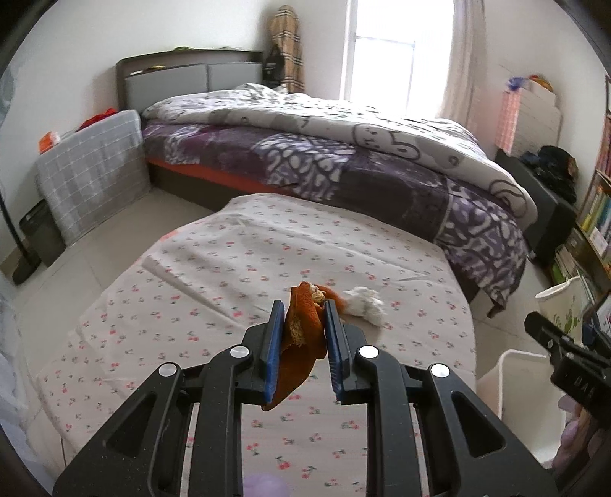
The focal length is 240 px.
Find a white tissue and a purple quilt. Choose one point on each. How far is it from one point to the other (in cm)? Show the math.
White tissue: at (363, 302), depth ≈ 31.1 cm
Purple quilt: at (444, 211), depth ≈ 46.7 cm
Gap across the image ≈ 28.6 cm
Depth gap = 46.7 − 31.1 = 15.6 cm
Total distance = √(gap across the image² + depth gap²) = √(28.6² + 15.6²) = 32.6 cm
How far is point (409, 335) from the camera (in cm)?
30.2
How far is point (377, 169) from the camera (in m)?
0.539
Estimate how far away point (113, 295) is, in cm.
31.1
